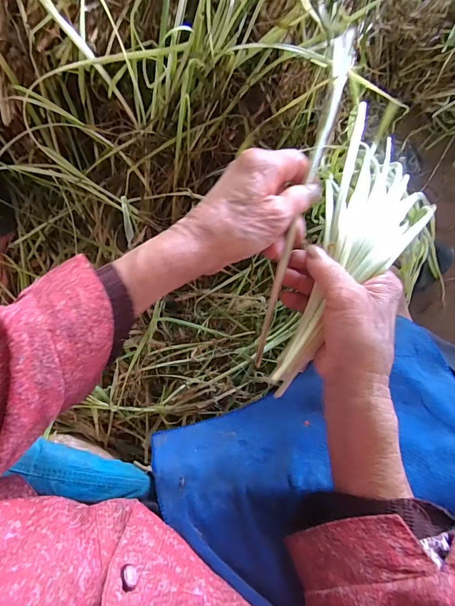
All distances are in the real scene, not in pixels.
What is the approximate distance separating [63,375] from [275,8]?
46.3cm

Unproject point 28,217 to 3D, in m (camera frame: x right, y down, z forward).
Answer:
(-0.292, -0.125, 0.549)

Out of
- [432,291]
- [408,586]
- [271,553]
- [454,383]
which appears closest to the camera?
[408,586]

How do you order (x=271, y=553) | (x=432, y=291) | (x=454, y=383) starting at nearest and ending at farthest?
(x=271, y=553) → (x=454, y=383) → (x=432, y=291)

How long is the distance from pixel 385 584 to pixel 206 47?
1.655ft

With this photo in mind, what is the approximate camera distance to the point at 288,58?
428 mm

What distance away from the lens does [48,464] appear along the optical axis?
34.5 centimetres

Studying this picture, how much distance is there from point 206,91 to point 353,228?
26.6 cm

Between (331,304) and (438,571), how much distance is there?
0.171 metres

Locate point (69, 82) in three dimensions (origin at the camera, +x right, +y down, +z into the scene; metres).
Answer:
(-0.180, -0.251, 0.426)

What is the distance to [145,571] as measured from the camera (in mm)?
211

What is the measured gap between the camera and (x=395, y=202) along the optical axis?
0.992 feet

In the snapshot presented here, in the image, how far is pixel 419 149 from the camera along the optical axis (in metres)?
0.659

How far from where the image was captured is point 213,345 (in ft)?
1.763

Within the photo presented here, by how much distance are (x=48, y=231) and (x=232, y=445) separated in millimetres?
402

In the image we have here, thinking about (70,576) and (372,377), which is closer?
(70,576)

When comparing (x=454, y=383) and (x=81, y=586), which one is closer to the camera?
(x=81, y=586)

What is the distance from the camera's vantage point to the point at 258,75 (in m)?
0.431

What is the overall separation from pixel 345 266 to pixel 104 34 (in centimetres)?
36.5

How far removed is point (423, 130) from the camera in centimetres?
65.5

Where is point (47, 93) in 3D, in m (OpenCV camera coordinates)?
(-0.205, -0.239, 0.427)

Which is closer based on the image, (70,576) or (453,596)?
(70,576)

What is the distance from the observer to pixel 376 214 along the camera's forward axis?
291mm
